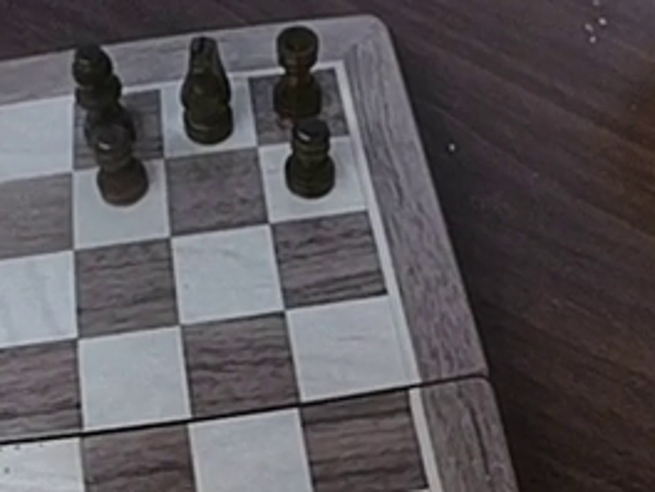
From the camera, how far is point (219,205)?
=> 261 millimeters
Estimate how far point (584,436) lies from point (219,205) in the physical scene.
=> 135 millimeters
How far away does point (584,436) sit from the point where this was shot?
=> 252 millimeters
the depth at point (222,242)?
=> 255 millimeters
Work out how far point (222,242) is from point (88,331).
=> 49 millimeters
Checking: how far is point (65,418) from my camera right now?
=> 225 millimeters
